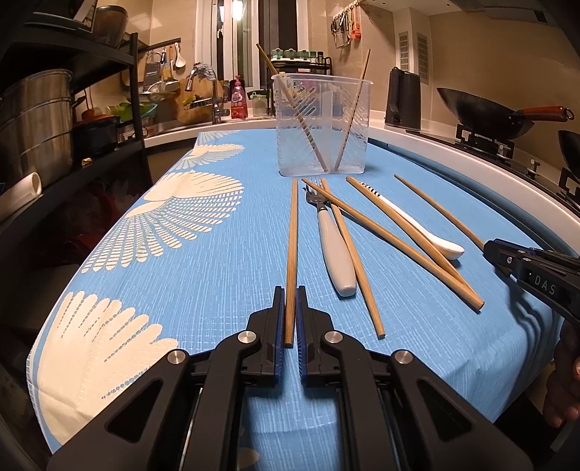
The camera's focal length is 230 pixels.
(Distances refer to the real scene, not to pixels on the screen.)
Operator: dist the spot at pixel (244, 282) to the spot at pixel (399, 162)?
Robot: Estimated: 422 millimeters.
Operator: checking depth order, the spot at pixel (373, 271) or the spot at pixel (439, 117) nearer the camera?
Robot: The spot at pixel (373, 271) is closer to the camera.
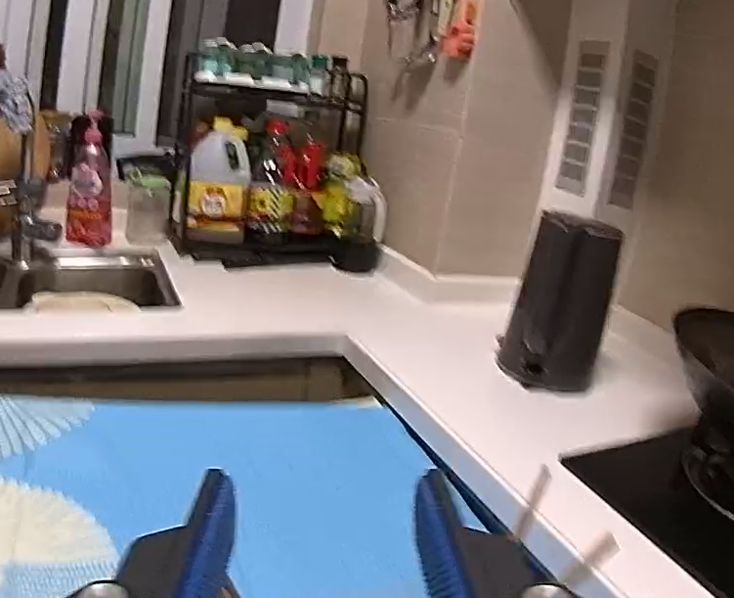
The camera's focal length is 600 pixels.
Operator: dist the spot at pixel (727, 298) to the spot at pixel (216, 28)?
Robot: Estimated: 1242 millimeters.
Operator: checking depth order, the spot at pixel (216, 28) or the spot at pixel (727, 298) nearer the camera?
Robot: The spot at pixel (727, 298) is closer to the camera.
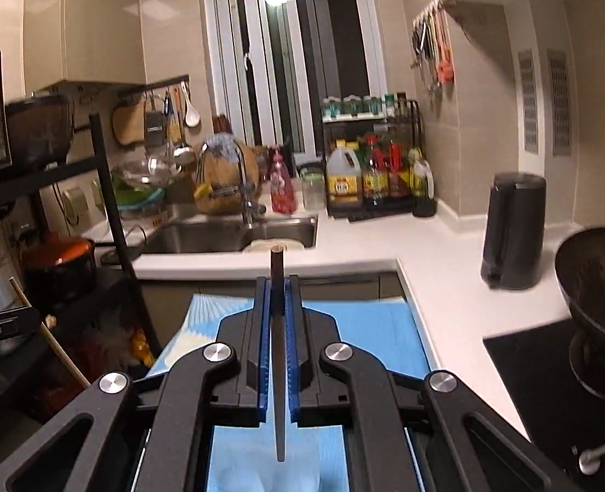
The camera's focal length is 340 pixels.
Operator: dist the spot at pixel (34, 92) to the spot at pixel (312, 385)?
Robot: Estimated: 1278 millimeters.
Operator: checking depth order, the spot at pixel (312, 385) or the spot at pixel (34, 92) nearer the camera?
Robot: The spot at pixel (312, 385) is closer to the camera.
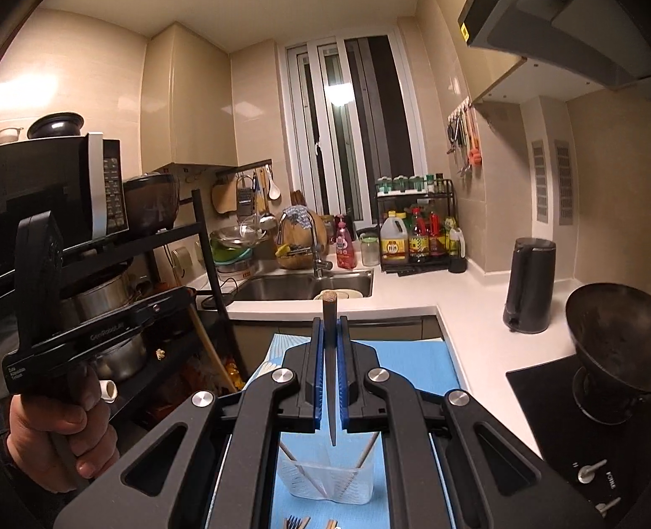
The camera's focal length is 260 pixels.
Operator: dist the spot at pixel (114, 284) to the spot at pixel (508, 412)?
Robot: Estimated: 979 millimeters.
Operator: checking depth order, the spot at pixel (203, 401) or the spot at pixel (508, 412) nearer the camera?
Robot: The spot at pixel (203, 401) is closer to the camera.
